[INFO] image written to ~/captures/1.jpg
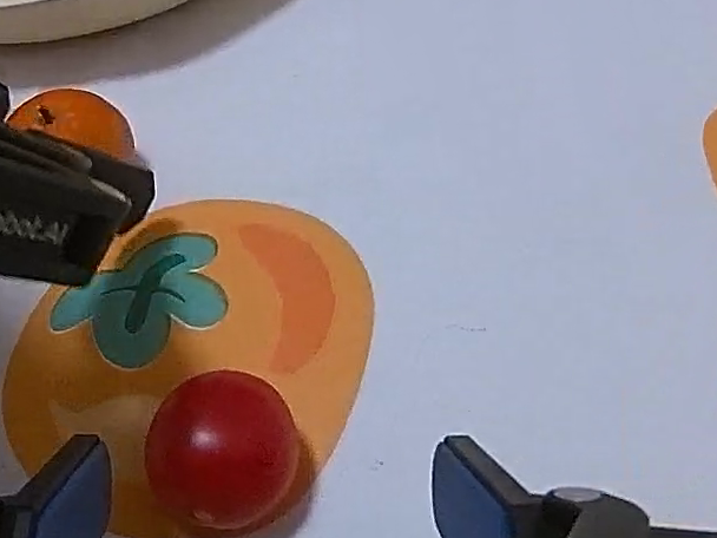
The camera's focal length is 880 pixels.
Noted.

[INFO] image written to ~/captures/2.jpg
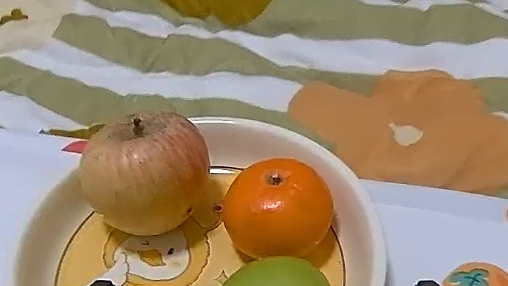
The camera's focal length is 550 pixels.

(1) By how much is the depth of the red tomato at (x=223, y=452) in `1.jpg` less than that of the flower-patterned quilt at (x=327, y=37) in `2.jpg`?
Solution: 60.4 cm
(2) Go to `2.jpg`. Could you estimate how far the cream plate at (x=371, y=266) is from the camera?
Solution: 26.6 cm
